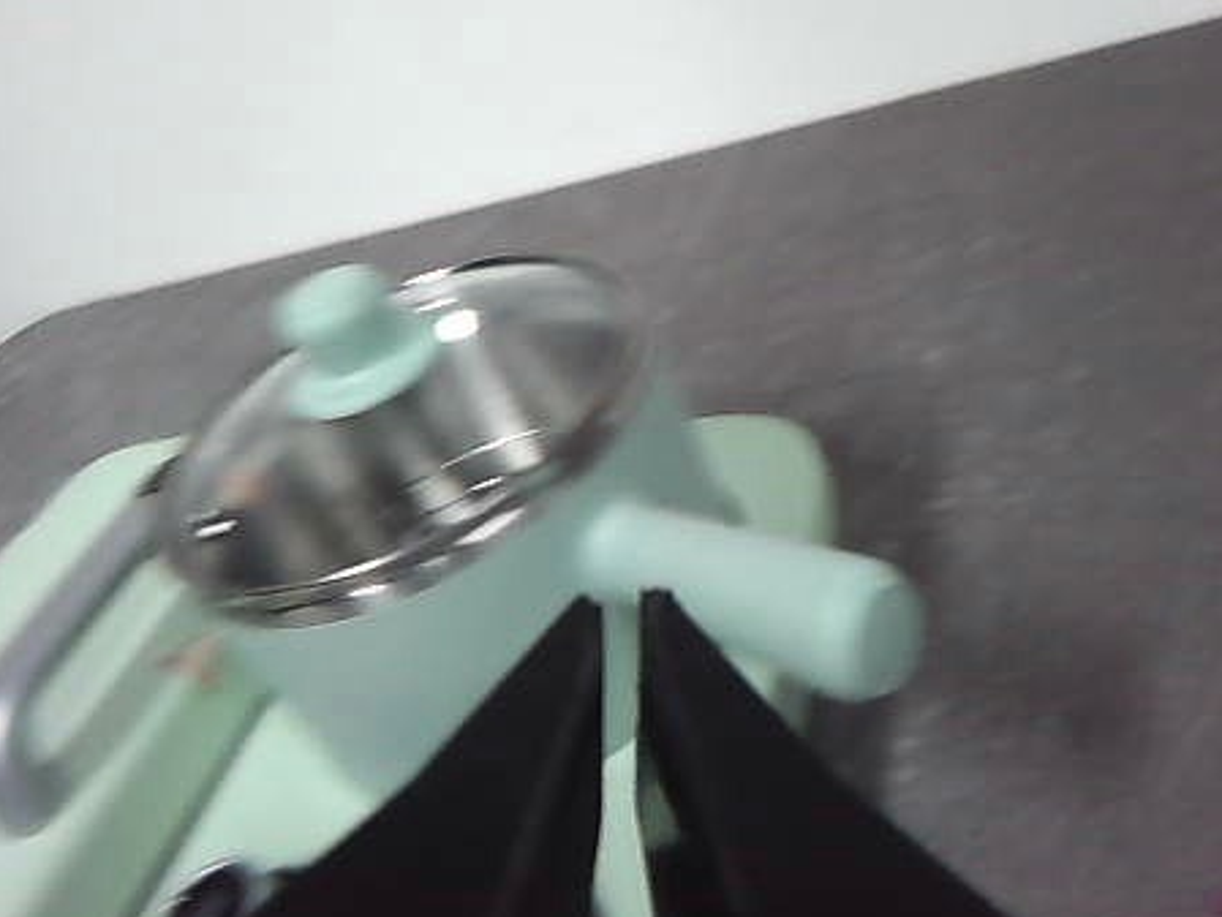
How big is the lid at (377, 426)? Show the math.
Actual size ~ 14.3 cm
Edges: (196, 583), (569, 262)
Size in the image = sqrt((569 - 196)**2 + (583 - 262)**2) = 492 px
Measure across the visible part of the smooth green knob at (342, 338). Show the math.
Actual size ~ 3.9 cm
Edges: (308, 281), (379, 400)
Size in the image = sqrt((379 - 308)**2 + (400 - 281)**2) = 139 px
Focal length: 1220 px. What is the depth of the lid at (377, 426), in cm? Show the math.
Depth = focal length * actual size / size in the image = 1220 * 14.3 / 492 = 35.5 cm
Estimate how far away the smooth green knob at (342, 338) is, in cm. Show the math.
Depth = focal length * actual size / size in the image = 1220 * 3.9 / 139 = 34.2 cm
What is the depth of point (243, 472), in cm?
37.7
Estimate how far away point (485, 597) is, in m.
0.305
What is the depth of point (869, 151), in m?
0.701
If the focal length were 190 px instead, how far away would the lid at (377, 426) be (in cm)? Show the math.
Depth = focal length * actual size / size in the image = 190 * 14.3 / 492 = 5.5 cm
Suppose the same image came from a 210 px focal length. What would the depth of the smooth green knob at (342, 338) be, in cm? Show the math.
Depth = focal length * actual size / size in the image = 210 * 3.9 / 139 = 5.9 cm
